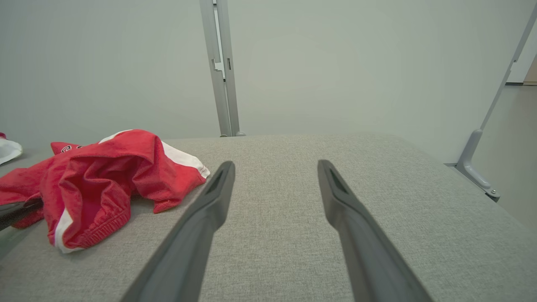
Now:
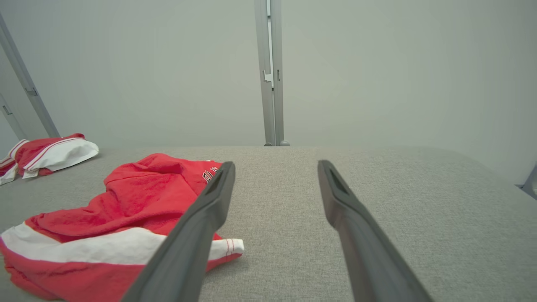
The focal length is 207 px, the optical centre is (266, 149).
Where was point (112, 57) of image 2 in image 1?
[40, 45]
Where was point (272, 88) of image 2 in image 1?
[224, 79]
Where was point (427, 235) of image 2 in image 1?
hidden
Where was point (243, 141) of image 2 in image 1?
[197, 134]
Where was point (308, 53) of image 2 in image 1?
[258, 41]
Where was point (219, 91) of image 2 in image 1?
[166, 81]
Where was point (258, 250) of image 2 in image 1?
hidden
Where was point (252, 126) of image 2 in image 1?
[205, 117]
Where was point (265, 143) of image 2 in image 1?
[220, 134]
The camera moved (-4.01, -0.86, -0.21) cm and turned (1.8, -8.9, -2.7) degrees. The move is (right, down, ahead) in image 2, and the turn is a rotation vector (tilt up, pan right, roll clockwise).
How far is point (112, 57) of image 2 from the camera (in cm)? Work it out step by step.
Same point in image 1: (40, 45)
Lens distortion: too large to triangulate
Depth by eye ≈ 66.0 cm
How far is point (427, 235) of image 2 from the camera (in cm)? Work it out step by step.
Same point in image 1: hidden, so can't triangulate
Depth by eye ≈ 23.4 cm
